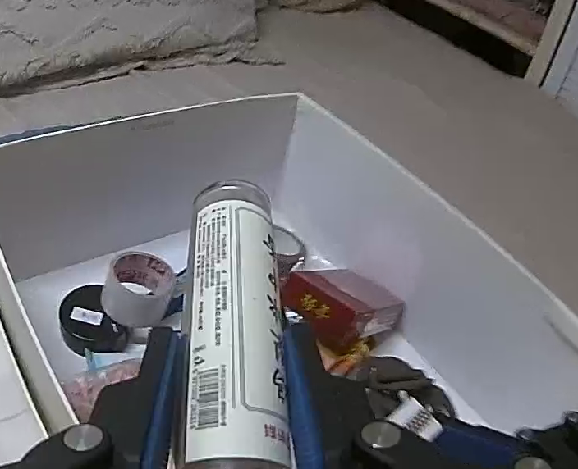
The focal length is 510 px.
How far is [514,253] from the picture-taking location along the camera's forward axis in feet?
1.764

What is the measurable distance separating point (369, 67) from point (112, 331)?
2.375 feet

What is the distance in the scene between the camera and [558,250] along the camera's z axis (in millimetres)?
568

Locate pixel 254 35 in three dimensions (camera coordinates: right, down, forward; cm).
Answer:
(-5.3, -33.4, 80.4)

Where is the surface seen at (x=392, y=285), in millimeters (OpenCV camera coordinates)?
(79, 39, 380)

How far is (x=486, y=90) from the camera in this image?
3.020 feet

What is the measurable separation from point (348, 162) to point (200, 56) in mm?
438

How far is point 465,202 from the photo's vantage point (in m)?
0.595

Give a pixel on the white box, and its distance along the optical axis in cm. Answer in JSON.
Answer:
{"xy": [544, 298], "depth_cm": 28.2}

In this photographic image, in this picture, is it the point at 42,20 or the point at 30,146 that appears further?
the point at 42,20

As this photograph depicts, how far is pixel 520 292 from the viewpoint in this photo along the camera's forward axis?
0.968ft

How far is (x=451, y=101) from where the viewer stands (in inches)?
33.09

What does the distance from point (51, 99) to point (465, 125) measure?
61.8 centimetres

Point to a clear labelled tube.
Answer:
[236, 364]

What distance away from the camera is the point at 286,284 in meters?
0.326

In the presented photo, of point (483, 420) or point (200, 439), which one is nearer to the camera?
point (200, 439)

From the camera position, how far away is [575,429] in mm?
176

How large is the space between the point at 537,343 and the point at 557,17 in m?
0.912

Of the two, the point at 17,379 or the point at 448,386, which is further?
the point at 448,386
